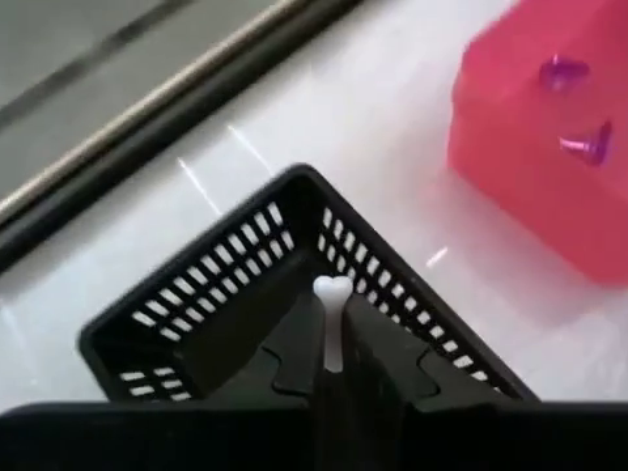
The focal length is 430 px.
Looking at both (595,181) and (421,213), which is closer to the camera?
(595,181)

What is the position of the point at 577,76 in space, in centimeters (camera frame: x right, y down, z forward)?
(14.5, -8.8, 23.9)

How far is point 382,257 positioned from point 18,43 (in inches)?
52.65

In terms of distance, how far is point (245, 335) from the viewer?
0.655 ft

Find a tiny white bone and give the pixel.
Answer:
[329,314]

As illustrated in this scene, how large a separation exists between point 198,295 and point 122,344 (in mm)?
36

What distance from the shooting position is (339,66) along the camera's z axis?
25.5cm

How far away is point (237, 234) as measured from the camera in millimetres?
170

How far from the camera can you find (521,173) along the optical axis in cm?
18.2

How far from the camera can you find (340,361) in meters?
0.096

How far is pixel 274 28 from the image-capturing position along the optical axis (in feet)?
0.826

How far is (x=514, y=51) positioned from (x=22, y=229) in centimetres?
26.3

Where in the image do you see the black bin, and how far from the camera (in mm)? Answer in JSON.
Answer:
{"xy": [198, 321], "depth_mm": 194}

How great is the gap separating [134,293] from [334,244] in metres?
0.084

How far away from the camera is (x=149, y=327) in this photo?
0.561ft

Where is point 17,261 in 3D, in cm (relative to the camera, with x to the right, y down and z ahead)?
(-16.1, 1.4, 22.1)

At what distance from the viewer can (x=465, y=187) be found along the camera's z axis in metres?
0.224

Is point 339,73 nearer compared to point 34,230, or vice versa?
point 34,230

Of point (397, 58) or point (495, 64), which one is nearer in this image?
point (495, 64)
